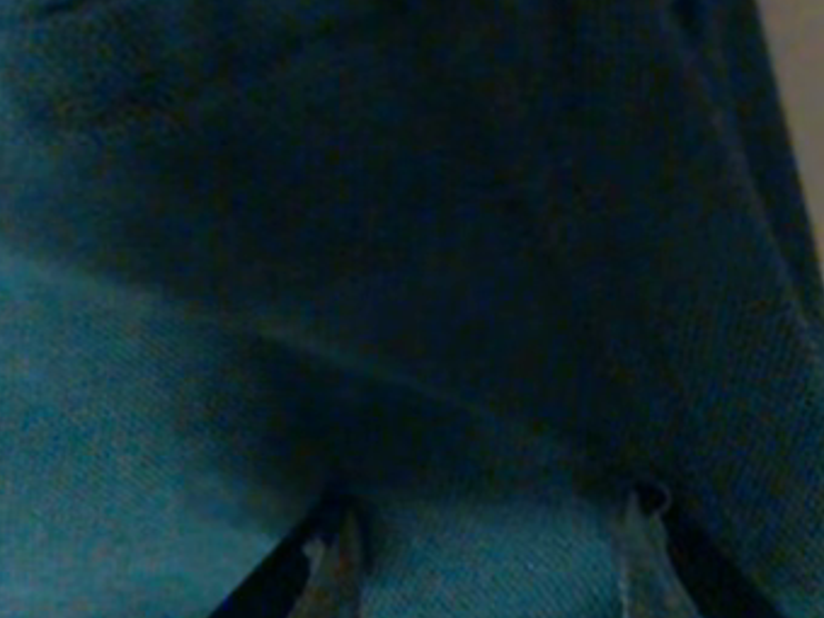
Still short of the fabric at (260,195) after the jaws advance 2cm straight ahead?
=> no
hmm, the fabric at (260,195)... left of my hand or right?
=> For the fabric at (260,195), it's left.
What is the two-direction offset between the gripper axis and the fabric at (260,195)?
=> It's 2.4cm left and 4.3cm up in the gripper's frame.
